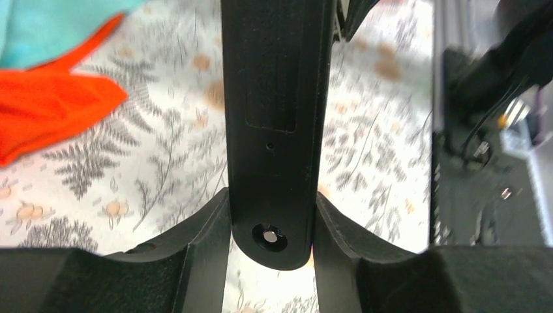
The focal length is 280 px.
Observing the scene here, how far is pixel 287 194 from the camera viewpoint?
0.384 feet

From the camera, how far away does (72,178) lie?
0.747 ft

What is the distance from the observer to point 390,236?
25.7 cm

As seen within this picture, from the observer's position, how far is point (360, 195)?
272mm

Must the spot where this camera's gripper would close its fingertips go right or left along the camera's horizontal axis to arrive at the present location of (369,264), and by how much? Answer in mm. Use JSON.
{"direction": "right", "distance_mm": 20}

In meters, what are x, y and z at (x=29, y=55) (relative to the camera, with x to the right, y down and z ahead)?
(-0.234, -0.098, 0.261)

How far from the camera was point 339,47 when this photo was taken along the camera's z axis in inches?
14.92

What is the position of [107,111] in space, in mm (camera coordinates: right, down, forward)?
(-159, -44, 259)

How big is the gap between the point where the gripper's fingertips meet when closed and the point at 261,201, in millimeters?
27

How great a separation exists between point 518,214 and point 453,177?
0.075m

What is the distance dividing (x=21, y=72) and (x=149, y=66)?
0.347ft

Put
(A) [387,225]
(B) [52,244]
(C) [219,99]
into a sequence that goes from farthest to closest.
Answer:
1. (C) [219,99]
2. (A) [387,225]
3. (B) [52,244]

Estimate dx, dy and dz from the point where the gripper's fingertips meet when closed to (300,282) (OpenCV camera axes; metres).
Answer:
(0.020, 0.079, 0.074)

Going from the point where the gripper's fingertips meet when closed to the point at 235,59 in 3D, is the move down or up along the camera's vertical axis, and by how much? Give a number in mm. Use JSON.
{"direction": "up", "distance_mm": 54}

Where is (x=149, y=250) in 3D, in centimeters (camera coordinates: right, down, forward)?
(-3.2, 2.3, 7.0)

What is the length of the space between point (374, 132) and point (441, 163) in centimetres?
8.1

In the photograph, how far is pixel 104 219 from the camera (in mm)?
217

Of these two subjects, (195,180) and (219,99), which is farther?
(219,99)

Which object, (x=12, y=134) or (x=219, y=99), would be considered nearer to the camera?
(x=12, y=134)

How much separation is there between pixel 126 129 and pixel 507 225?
388 millimetres

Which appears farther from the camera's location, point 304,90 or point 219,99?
point 219,99

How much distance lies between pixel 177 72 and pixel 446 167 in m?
0.313

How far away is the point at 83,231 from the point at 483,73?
42.6 centimetres

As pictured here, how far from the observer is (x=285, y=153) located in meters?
0.109

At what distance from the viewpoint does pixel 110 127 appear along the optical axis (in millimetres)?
257

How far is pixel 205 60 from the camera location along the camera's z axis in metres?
0.321

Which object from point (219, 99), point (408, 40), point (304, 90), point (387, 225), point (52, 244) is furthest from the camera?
point (408, 40)
